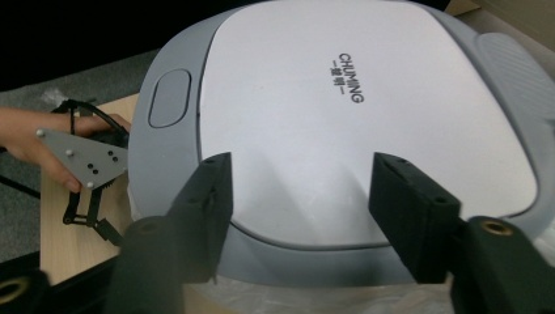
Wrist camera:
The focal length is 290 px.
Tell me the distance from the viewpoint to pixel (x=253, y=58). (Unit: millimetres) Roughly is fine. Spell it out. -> one hundred sixty-five millimetres
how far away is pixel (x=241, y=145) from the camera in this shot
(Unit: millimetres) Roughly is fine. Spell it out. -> one hundred thirty-two millimetres
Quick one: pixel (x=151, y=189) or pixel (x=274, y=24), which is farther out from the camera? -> pixel (x=274, y=24)
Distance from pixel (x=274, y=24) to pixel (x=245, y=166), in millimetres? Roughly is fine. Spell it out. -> one hundred seven millimetres
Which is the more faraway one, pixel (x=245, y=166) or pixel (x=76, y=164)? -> pixel (x=76, y=164)
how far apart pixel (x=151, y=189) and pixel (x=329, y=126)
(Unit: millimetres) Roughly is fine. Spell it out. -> eighty-seven millimetres
